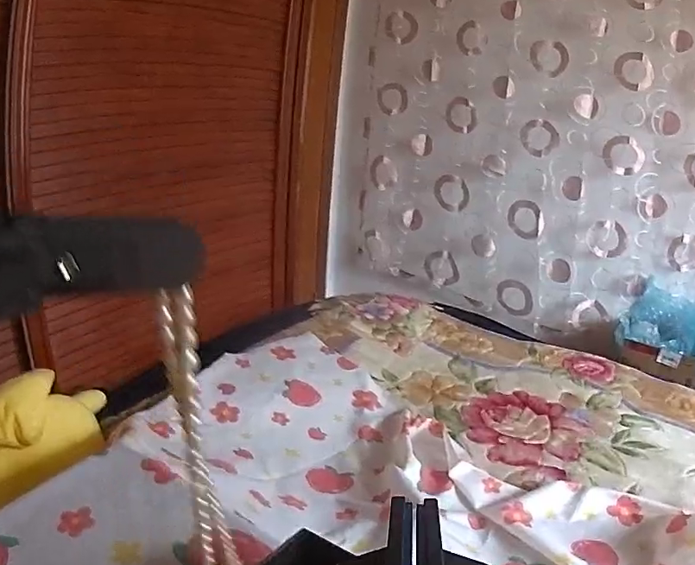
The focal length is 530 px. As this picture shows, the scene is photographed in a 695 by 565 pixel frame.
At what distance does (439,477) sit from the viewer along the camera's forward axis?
2.694 feet

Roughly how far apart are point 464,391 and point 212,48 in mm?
941

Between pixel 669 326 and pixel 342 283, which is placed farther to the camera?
pixel 342 283

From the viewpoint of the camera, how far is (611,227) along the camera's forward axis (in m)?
1.778

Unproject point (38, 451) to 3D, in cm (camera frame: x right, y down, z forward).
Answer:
(-41.5, 19.7, 59.0)

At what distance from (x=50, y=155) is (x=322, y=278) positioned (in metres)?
1.735

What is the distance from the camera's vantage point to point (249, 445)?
84.2 centimetres

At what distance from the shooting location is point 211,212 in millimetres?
1177

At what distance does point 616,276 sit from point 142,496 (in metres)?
1.840

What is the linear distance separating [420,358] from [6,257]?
121.3 cm

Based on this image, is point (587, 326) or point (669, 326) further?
point (587, 326)

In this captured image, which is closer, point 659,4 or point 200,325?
point 200,325

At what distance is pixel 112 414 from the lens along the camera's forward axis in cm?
88.4

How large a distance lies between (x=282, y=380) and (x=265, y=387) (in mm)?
48

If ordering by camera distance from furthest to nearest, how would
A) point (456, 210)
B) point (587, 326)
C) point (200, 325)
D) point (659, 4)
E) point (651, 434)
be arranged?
point (456, 210), point (587, 326), point (659, 4), point (200, 325), point (651, 434)

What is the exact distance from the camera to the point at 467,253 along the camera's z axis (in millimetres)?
2126

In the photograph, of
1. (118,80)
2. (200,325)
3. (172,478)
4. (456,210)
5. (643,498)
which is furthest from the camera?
(456,210)

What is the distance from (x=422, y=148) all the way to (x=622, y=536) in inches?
68.19

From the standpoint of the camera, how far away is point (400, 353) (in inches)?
49.80

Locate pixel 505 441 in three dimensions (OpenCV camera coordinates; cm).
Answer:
(30.1, 30.1, 95.2)

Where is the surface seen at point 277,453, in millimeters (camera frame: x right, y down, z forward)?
(-121, 281, 850)

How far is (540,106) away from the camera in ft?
5.968

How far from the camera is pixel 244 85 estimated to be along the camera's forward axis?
3.822 feet
